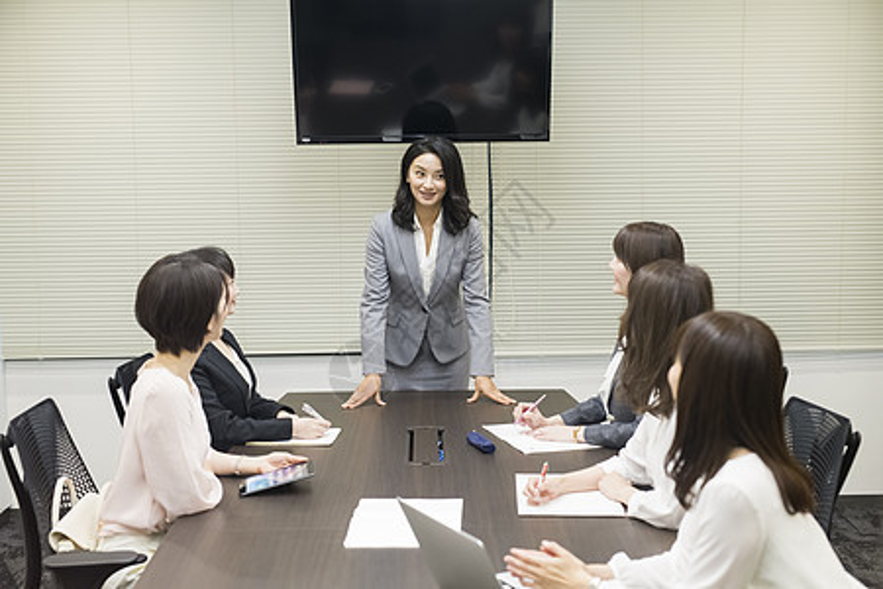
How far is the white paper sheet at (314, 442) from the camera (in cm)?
265.7
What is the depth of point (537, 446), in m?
2.61
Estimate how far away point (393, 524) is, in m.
1.93
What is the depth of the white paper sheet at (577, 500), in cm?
202.0
